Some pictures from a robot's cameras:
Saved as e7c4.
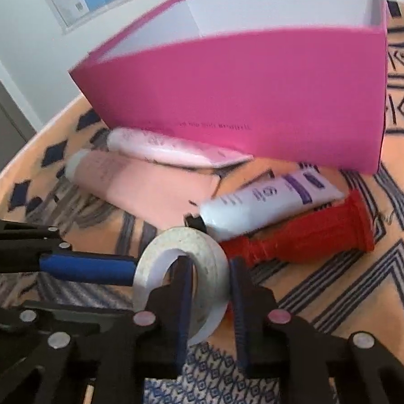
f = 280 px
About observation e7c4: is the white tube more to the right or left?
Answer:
Right
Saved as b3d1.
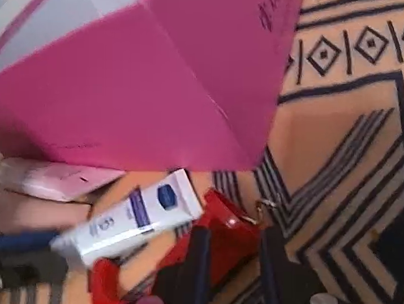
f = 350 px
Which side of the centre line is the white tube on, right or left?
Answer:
Left
